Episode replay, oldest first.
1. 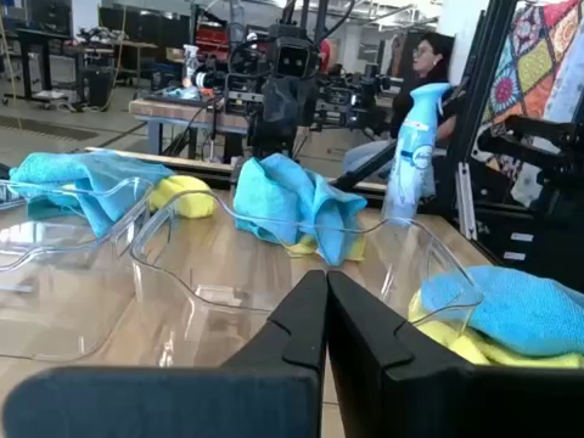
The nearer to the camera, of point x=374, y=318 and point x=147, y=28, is point x=374, y=318.
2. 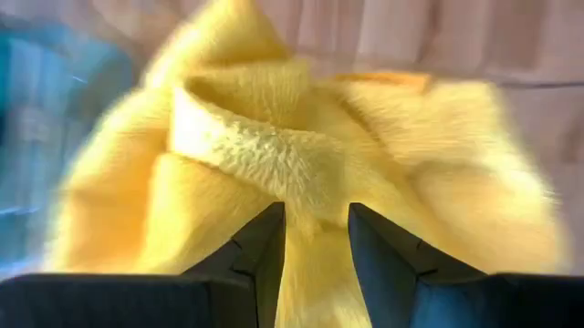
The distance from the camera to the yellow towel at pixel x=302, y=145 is 11 cm.
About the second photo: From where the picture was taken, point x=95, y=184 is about 12 cm away.
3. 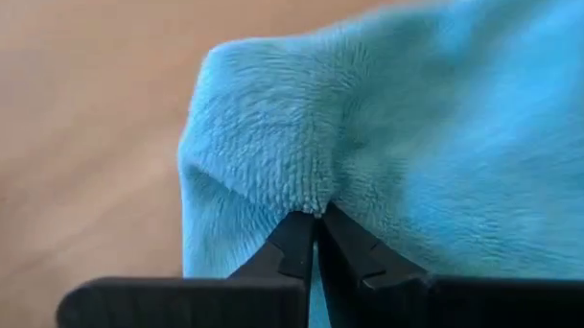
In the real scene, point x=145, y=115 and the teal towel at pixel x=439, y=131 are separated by 11 cm, point to point.
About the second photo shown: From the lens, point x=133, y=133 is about 12 cm away.
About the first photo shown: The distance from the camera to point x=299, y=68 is 56 cm.
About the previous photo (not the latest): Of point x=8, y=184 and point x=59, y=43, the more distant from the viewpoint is point x=59, y=43.
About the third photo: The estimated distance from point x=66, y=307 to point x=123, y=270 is 11 cm.
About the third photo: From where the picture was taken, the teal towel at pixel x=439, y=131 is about 11 cm away.
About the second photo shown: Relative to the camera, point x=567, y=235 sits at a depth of 22 cm.
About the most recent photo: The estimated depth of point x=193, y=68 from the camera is 12 cm.
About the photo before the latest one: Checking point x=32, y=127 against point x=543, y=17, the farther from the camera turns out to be point x=543, y=17.
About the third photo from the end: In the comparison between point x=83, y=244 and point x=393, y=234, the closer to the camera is point x=83, y=244.
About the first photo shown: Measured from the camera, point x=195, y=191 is 60 cm away.
